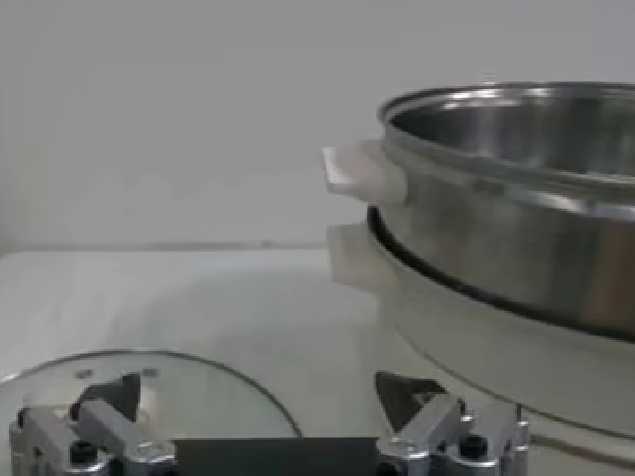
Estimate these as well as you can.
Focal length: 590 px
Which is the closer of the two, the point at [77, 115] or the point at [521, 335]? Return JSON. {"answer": "point at [521, 335]"}
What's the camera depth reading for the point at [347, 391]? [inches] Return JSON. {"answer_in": 18.9}
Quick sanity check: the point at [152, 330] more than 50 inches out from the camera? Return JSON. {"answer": false}
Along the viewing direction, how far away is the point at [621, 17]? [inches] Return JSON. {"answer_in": 26.1}
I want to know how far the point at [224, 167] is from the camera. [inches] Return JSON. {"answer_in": 27.1}
